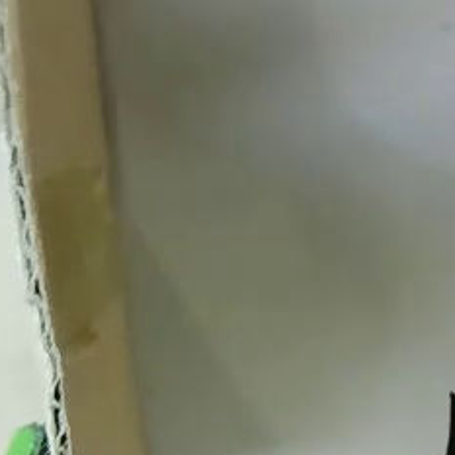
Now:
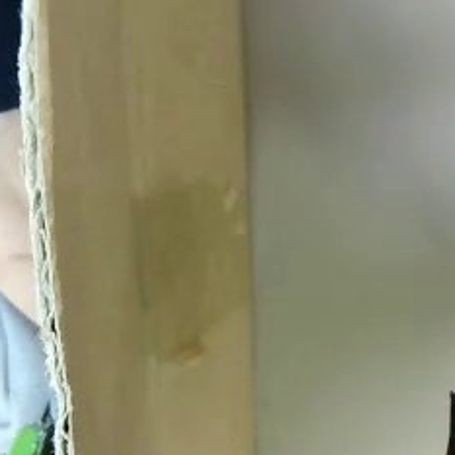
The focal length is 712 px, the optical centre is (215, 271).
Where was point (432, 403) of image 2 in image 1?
[314, 373]
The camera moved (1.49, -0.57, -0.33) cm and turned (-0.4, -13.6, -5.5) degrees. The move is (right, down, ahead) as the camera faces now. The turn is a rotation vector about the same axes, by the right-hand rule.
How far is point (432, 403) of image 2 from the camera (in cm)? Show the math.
In image 1: (314, 373)
Lens distortion: too large to triangulate
Depth by eye ≈ 25.8 cm
